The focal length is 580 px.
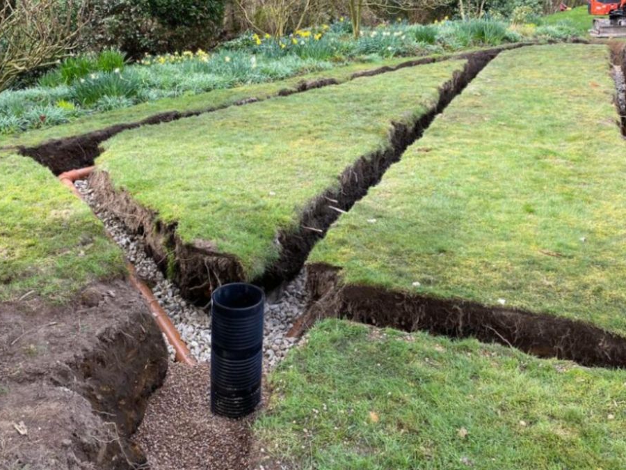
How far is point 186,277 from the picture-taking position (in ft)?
12.9

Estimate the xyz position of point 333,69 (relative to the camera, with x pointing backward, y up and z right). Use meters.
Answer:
(-10.13, 2.88, 0.35)

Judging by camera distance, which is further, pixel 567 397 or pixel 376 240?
pixel 376 240

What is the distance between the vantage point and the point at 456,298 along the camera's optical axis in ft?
10.7

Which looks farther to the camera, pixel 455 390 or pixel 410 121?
pixel 410 121

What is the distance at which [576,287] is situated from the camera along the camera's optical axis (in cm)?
339

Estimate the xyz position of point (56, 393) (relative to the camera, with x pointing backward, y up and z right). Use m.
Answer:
(-2.40, -0.67, -1.09)

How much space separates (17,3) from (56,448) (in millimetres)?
6637

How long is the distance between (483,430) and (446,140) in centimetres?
420

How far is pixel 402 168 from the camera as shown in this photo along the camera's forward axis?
529cm

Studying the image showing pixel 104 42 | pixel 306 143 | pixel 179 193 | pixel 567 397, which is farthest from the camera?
pixel 104 42

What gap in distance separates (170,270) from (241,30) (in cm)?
1104

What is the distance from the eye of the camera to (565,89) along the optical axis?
27.9 ft

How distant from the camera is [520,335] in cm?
316

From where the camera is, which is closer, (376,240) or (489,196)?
(376,240)

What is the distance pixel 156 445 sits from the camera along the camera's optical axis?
105 inches

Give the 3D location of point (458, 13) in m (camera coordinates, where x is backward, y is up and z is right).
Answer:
(-17.52, 6.63, 4.33)

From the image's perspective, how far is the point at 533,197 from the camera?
15.4ft

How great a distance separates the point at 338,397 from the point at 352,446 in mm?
295

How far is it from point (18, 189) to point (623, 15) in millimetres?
14706

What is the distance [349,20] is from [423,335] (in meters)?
12.9

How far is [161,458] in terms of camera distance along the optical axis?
260 cm

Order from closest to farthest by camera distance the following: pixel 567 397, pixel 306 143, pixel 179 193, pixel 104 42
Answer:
pixel 567 397 → pixel 179 193 → pixel 306 143 → pixel 104 42
